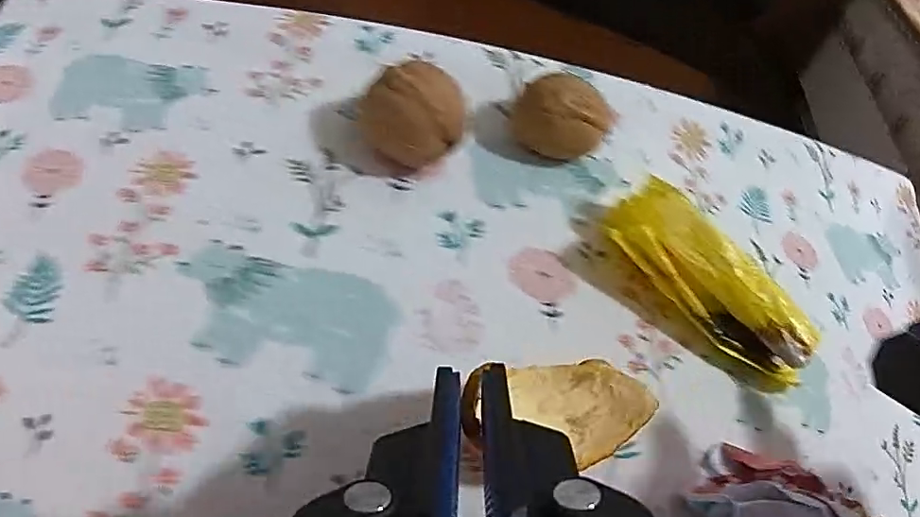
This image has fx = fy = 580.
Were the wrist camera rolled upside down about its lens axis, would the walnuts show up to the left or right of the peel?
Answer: Right.
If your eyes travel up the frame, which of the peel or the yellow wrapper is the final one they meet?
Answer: The yellow wrapper.
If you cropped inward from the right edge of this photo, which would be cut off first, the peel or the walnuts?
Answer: The peel.
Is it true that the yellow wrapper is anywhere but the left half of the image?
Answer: Yes.
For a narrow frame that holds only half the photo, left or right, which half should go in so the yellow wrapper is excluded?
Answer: Left.
